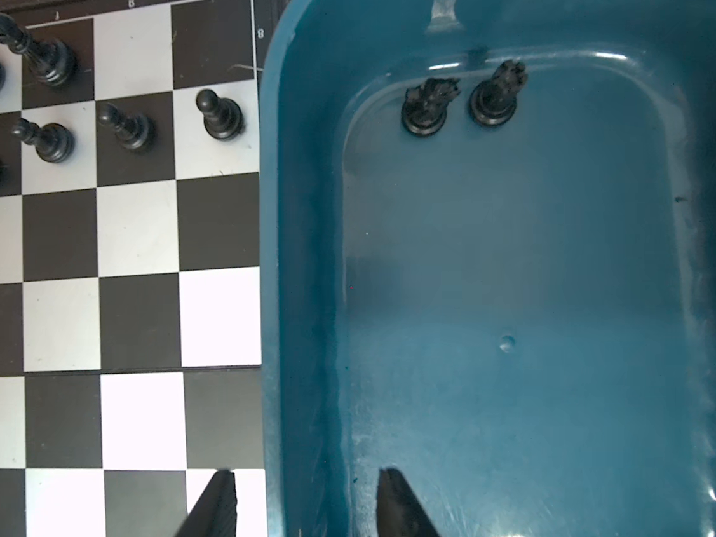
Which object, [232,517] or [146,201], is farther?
[146,201]

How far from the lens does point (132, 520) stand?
0.541 ft

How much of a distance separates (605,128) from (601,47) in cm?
2.9

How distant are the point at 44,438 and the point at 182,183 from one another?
0.377 feet

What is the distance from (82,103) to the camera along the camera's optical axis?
0.549 feet

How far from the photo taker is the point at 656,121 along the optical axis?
0.583 feet

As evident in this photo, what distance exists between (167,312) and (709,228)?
8.10 inches

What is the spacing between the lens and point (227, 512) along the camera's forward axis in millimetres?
82

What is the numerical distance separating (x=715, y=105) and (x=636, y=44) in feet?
0.109

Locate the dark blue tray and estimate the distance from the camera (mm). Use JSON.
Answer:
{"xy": [568, 286], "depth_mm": 178}

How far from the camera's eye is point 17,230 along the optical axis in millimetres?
167

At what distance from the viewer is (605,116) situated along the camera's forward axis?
178mm

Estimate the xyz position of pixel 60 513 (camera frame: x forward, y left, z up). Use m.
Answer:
(0.166, 0.122, -0.094)

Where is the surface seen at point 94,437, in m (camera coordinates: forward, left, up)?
(0.165, 0.108, -0.064)

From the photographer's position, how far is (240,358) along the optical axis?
0.540 feet

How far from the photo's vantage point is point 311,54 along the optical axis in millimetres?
134

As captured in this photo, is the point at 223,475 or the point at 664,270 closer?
the point at 223,475
